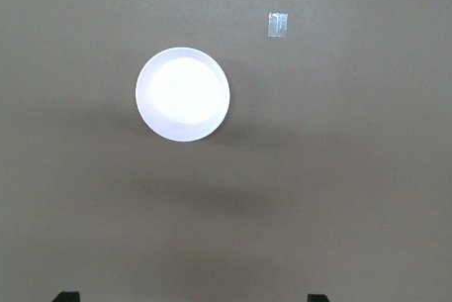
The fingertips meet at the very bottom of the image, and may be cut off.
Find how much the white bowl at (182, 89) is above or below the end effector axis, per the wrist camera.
12.0 cm up in the tool frame.
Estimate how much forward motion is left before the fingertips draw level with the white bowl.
Looks like 36.3 cm.
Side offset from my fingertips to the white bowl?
Just about 4.0 cm to the left.
